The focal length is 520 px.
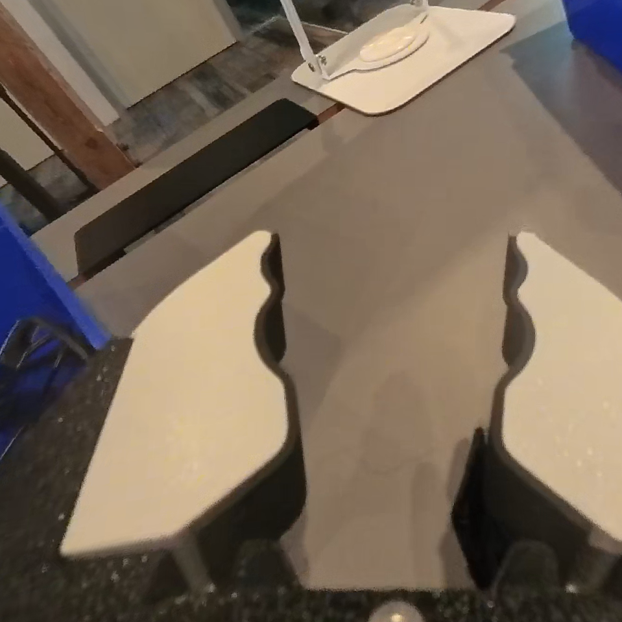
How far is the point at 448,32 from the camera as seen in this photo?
0.476 meters

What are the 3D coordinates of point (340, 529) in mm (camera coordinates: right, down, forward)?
(14, 86, 217)

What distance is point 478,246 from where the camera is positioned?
27.9 centimetres

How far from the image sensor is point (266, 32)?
351.2 centimetres

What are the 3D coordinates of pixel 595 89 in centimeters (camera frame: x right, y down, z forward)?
(19.4, -15.2, 31.9)

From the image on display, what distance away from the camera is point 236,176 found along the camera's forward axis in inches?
19.21

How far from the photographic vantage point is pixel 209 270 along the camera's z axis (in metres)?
0.113

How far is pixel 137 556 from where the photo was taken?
6.6 centimetres

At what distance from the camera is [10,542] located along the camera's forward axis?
69 mm

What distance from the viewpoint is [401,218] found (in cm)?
32.9

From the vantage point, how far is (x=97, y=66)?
3.470 m

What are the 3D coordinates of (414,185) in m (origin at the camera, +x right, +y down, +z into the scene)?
(0.073, -0.088, 0.345)
